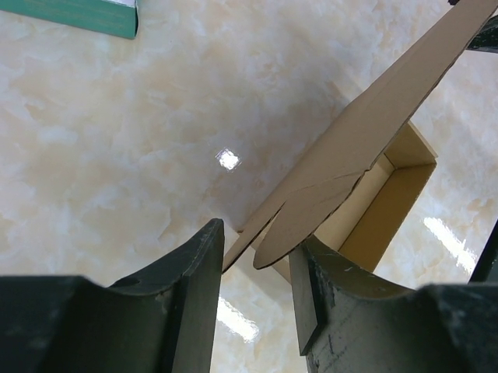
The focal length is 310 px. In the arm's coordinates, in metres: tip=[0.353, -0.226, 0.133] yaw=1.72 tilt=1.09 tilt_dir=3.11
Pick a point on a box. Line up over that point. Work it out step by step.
Box: at (114, 17)
Spot straight below the gripper: (210, 233)
Error right in the image ≈ -0.084 m
Error up in the image ≈ 0.158 m
Image right, in the arm's axes = (cos(yaw), sin(yaw)) = (cos(1.72), sin(1.72)) = (-0.149, 0.989)
Image up, in the arm's axes = (-sin(yaw), cos(yaw)) = (-0.989, -0.149)
Move = error right × image right + error up × image up = -0.084 × (-0.149, 0.989) + 0.158 × (-0.989, -0.149) = (-0.144, -0.107) m
New position = tip + move = (0.353, -0.226) + (-0.144, -0.107) = (0.209, -0.333) m
Distance to move = √((-0.144)² + (-0.107)²) = 0.179 m
Lined up already (within 0.02 m)? 0.179 ≥ 0.02, so no
